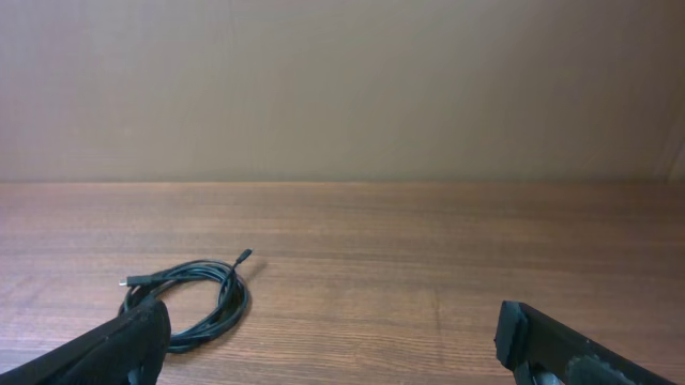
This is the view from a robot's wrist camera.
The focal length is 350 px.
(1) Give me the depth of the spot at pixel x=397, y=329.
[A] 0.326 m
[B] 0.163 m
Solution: [A] 0.326 m
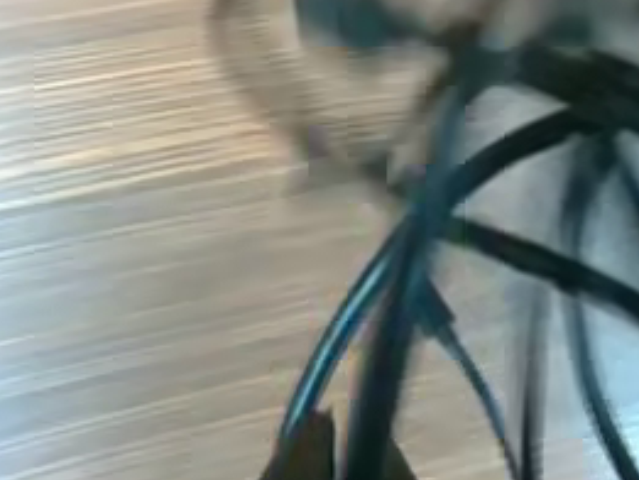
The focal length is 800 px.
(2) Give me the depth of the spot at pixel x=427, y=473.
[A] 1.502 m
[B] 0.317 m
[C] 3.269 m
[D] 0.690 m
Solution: [B] 0.317 m
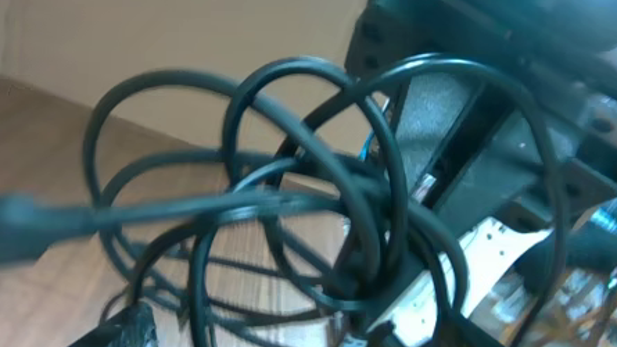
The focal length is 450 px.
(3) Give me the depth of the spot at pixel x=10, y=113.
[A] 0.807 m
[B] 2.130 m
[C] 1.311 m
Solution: [A] 0.807 m
